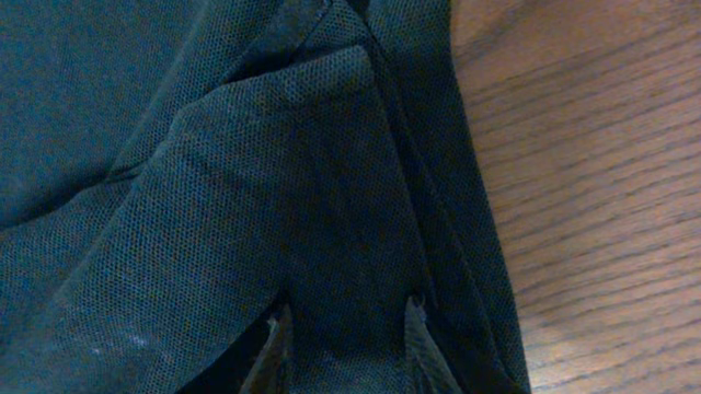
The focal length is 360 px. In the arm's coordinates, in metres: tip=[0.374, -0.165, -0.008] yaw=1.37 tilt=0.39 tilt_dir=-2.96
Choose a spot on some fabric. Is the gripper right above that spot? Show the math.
Fabric: pixel (239, 164)
Spot straight below the gripper: (347, 323)
Gap right in the image ≈ -0.028 m
Gap up in the image ≈ 0.043 m
Image right, in the arm's axes = (cos(yaw), sin(yaw)) = (cos(1.37), sin(1.37)) = (0.199, 0.980)
Image up, in the arm's axes = (-sin(yaw), cos(yaw)) = (-0.980, 0.199)
Move = gap right × image right + gap up × image up = -0.028 × (0.199, 0.980) + 0.043 × (-0.980, 0.199) = (-0.048, -0.019) m
New position = tip + move = (0.374, -0.165) + (-0.048, -0.019) = (0.326, -0.184) m
Length of the move = √((-0.048)² + (-0.019)²) = 0.052 m
Lined up (within 0.02 m)? 0.052 ≥ 0.02, so no
